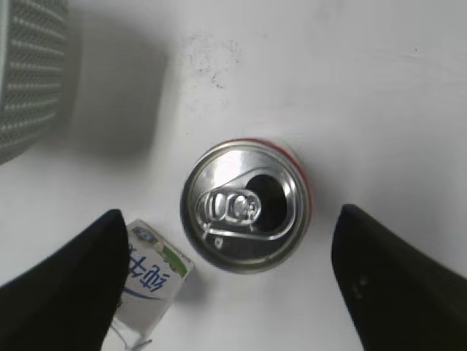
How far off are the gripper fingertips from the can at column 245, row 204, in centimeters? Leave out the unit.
2

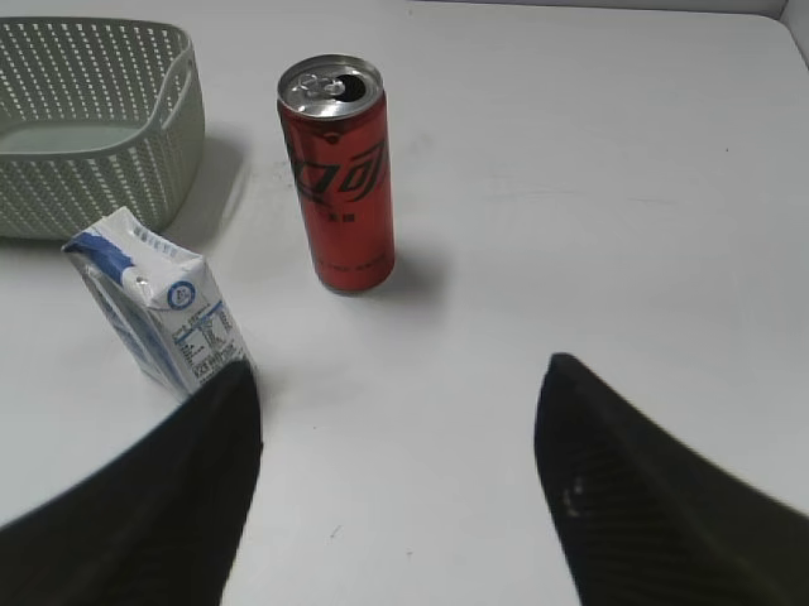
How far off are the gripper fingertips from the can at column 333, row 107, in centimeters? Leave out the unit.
21

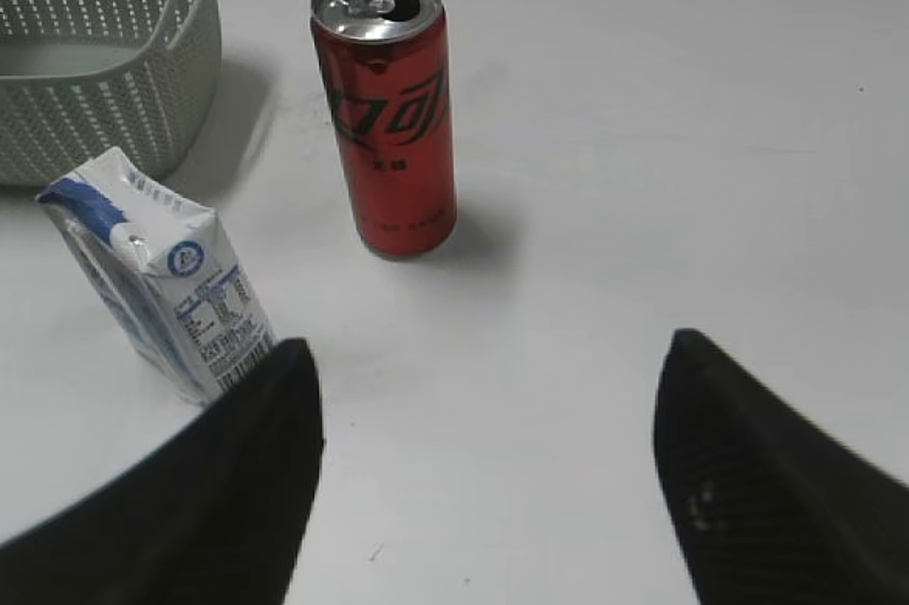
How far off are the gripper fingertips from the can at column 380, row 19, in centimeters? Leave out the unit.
21

